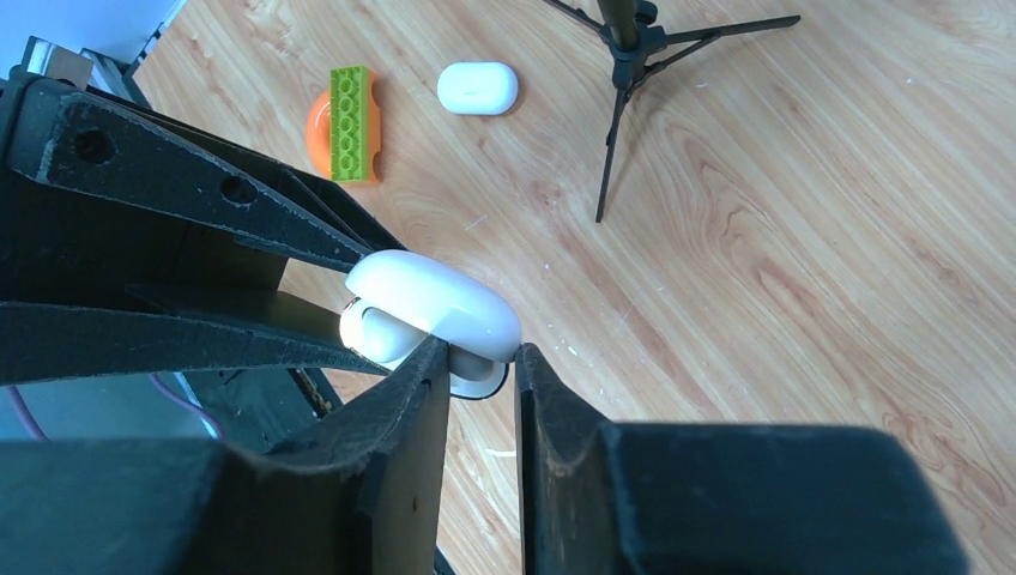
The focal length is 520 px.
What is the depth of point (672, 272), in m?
0.383
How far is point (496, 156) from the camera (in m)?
0.424
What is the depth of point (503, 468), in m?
0.437
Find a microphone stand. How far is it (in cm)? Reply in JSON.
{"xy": [633, 38], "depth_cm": 30.1}
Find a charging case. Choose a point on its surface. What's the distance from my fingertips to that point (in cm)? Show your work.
Where the fingertips would meet: pixel (482, 347), depth ≈ 14.9 cm
Charging case: pixel (477, 84), depth ≈ 40.3 cm
Forward = object depth - fingertip depth = 40.3 - 14.9 = 25.4 cm
Right of the fingertips ≈ -1.4 cm
Down from the fingertips ≈ -17.5 cm
Distance = sqrt(forward^2 + right^2 + down^2) = sqrt(25.4^2 + (-1.4)^2 + (-17.5)^2) = 30.9 cm
